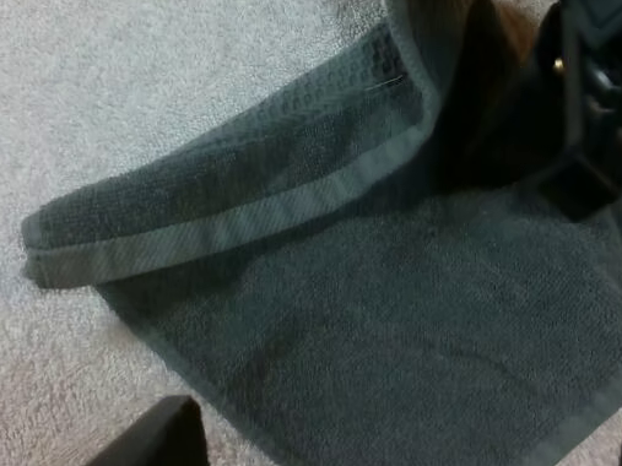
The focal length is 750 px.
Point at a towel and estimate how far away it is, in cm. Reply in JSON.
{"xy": [416, 343], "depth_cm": 34.2}
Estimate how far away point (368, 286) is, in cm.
34.5
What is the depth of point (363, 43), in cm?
36.5
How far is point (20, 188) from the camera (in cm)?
33.9
